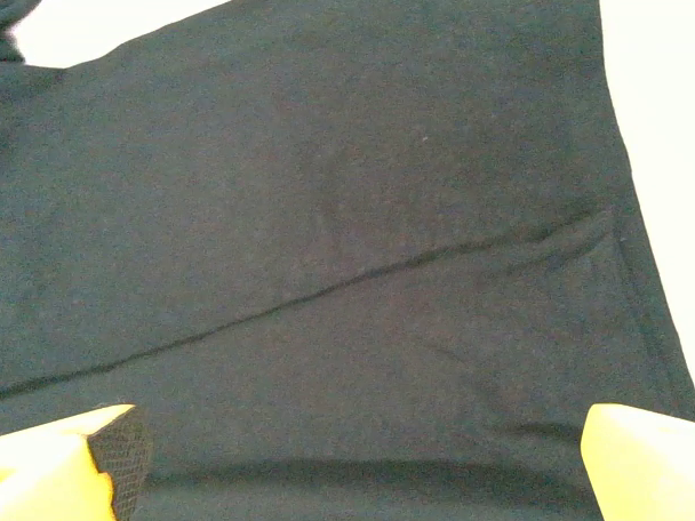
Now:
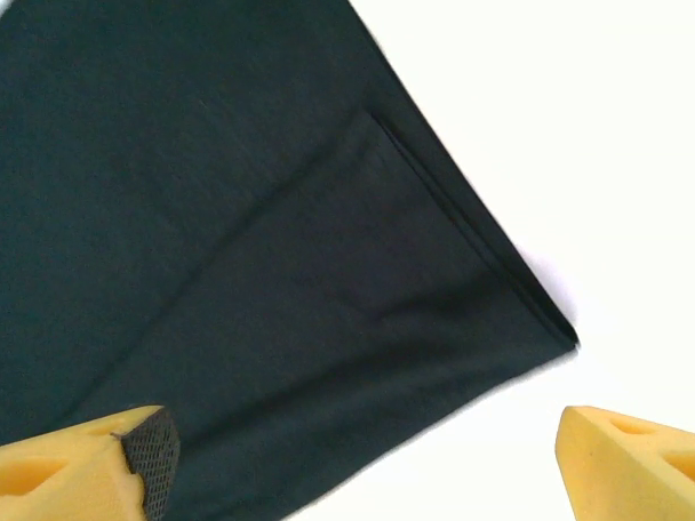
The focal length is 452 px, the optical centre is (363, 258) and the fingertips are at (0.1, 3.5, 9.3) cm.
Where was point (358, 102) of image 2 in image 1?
[590, 201]
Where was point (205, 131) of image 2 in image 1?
[410, 161]
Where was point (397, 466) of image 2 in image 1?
out of view
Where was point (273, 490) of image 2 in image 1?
out of view
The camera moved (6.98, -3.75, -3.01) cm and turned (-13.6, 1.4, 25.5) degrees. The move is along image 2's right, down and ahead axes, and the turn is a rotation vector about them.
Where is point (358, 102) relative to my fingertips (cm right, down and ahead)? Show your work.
Match in image 1: (590, 201)
Lens distortion: small
Without the rotation = (590, 201) rotated by (13.6, -1.4, -25.5) degrees = (521, -9)
Shift in x = 521 - 358 = 163 px
Pixels from centre = 521 - 363 = 158 px
Depth = (focal length * move right - pixels from centre * move ahead) / shift = (452 * 6.98 - 158 * (-3.01)) / 163 = (3154.96 - (-475.58)) / 163 = 3630.54 / 163 = 22.3 cm
Right of the camera = (x - centre x) * depth / focal length = (358 - 363) * 22.3 / 452 = -0.2 cm
Down from the camera = (y - centre y) * depth / focal length = (102 - 258) * 22.3 / 452 = -7.7 cm
From the fingertips = (right, down, depth) - fingertips = (-0.2, -7.7, 22.3) - (0.1, 3.5, 9.3) = (-0.3, -11.2, 13.0) cm
If I closed now, would that point be between the fingertips? no
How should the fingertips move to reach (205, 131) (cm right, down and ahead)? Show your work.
Match in image 1: (410, 161)
Lens distortion: small
Without the rotation = (410, 161) rotated by (13.6, -1.4, -25.5) degrees = (328, 34)
Shift in x = 328 - 205 = 123 px
Pixels from centre = 328 - 363 = -35 px
Depth = (focal length * move right - pixels from centre * move ahead) / shift = (452 * 6.98 - (-35) * (-3.01)) / 123 = (3154.96 - 105.35) / 123 = 3049.61 / 123 = 24.8 cm
Right of the camera = (x - centre x) * depth / focal length = (205 - 363) * 24.8 / 452 = -8.7 cm
Down from the camera = (y - centre y) * depth / focal length = (131 - 258) * 24.8 / 452 = -7.0 cm
From the fingertips = (right, down, depth) - fingertips = (-8.7, -7.0, 24.8) - (0.1, 3.5, 9.3) = (-8.8, -10.5, 15.5) cm
If I closed now, would that point be between the fingertips? no
